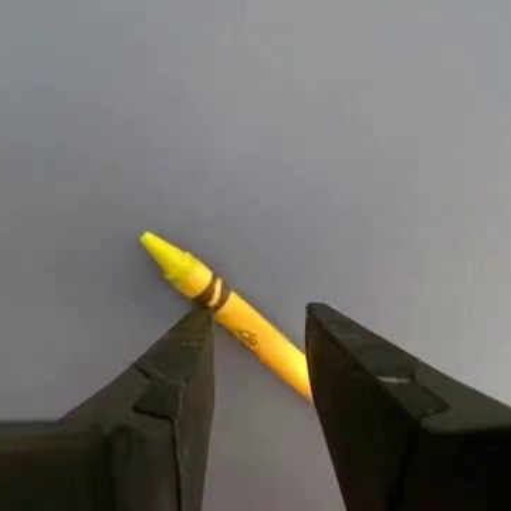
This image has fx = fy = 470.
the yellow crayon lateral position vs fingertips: left 0.6 cm
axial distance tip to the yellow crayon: 1.1 cm
